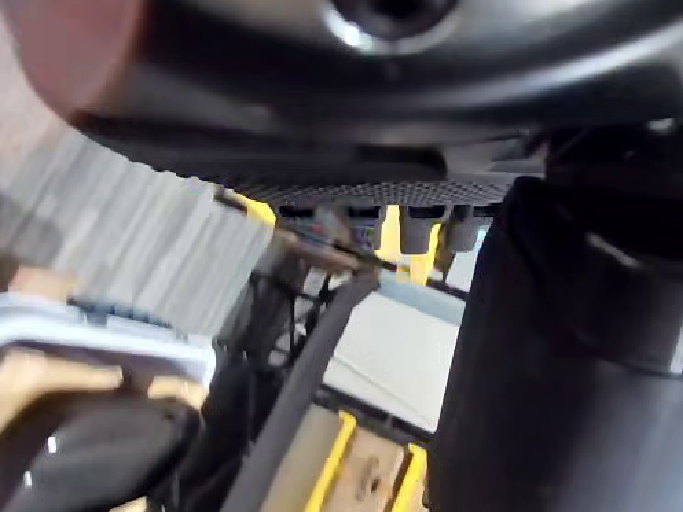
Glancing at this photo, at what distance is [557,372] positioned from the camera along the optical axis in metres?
0.045

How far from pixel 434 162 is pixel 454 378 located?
0.112 ft

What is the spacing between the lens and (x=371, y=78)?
0.048m

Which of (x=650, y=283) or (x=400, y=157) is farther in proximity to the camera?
(x=400, y=157)

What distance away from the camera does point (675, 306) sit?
0.038 meters

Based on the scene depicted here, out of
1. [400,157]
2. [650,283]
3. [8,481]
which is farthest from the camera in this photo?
[8,481]

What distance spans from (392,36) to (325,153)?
0.018 m

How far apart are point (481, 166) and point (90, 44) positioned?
51 mm

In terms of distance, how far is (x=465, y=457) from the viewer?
0.187 feet

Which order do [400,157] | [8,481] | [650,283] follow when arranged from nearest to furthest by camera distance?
[650,283], [400,157], [8,481]

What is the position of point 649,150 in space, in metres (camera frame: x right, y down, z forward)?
(0.038, -0.013, 0.048)

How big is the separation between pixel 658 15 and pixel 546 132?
0.015 meters

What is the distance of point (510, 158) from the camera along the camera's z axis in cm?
5.7

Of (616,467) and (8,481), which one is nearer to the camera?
(616,467)

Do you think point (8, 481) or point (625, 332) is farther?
point (8, 481)

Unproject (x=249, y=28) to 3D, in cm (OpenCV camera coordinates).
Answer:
(-0.9, -2.4, 4.6)

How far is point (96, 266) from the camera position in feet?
3.674

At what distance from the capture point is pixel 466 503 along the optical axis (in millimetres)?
56

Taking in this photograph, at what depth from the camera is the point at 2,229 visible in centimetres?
86.7

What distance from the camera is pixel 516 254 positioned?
51 mm

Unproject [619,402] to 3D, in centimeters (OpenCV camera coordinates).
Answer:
(3.1, 1.6, 4.1)

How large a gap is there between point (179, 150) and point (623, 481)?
71 mm
